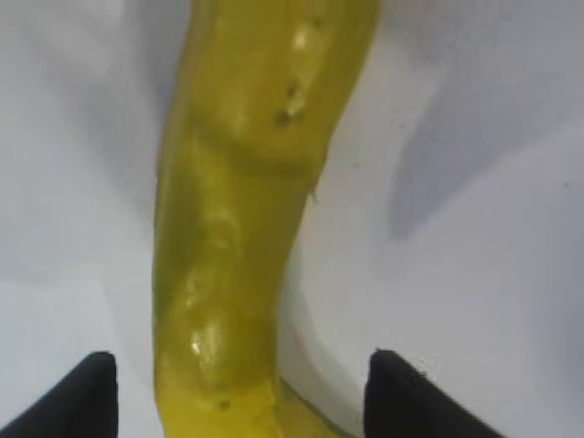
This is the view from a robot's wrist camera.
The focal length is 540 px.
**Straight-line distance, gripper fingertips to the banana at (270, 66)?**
approx. 6.9 centimetres

